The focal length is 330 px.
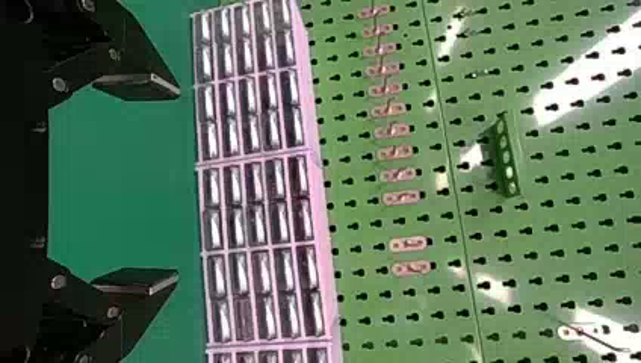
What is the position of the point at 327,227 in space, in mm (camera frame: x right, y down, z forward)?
(11, 92, 701)

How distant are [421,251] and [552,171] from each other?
1.030 feet

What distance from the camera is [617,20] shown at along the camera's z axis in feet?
2.235

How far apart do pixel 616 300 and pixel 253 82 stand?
807mm

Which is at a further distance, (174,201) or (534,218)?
(534,218)

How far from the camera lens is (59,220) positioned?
0.339 metres

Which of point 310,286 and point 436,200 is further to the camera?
point 436,200

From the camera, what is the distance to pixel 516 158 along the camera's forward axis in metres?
0.606

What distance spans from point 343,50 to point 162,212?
0.538 m

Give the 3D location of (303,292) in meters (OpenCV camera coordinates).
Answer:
(-0.033, 0.186, 0.562)

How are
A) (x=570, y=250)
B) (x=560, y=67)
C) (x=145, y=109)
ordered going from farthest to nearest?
(x=560, y=67), (x=570, y=250), (x=145, y=109)

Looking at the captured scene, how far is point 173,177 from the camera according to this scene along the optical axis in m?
0.553

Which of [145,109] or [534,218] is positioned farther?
[534,218]

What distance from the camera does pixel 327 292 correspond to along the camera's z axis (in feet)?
1.932

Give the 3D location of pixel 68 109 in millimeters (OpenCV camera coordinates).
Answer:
(-292, -87, 372)

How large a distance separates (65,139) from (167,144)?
18.9 centimetres

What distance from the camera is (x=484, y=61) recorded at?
0.714 meters

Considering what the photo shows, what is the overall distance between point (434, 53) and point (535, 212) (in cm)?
40.3

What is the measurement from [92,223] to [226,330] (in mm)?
304

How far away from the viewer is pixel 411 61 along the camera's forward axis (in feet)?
2.429

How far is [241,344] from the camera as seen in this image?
565 millimetres

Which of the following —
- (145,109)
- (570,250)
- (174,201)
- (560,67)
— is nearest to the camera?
(145,109)

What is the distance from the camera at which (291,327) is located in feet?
1.825
